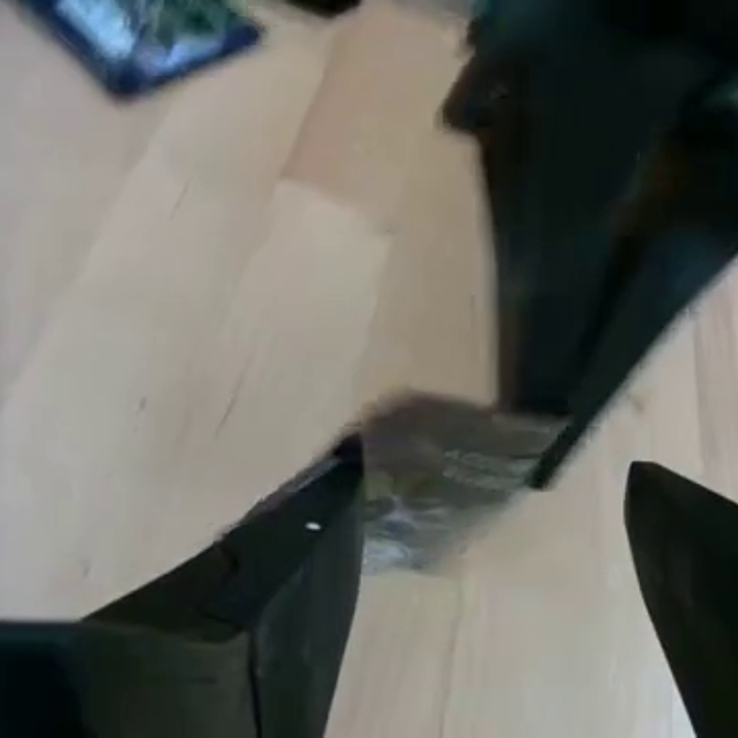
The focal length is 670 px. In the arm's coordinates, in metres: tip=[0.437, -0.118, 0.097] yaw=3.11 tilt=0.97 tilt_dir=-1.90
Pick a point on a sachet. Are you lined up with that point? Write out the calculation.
Sachet: at (441, 482)
Spot straight below the gripper: (428, 529)
Gap right in the image ≈ 0.000 m
Gap up in the image ≈ 0.006 m
Image right, in the arm's axes = (cos(yaw), sin(yaw)) = (cos(3.11), sin(3.11)) = (-1.000, 0.032)
Image up, in the arm's axes = (-sin(yaw), cos(yaw)) = (-0.032, -1.000)
Move = gap right × image right + gap up × image up = 0.000 × (-1.000, 0.032) + 0.006 × (-0.032, -1.000) = (0.000, -0.006) m
Target = tip + move = (0.437, -0.118) + (0.000, -0.006) = (0.437, -0.124) m
Distance to move = √(0.000² + (-0.006)²) = 0.006 m
Lined up (within 0.02 m)? 0.006 < 0.02, so yes
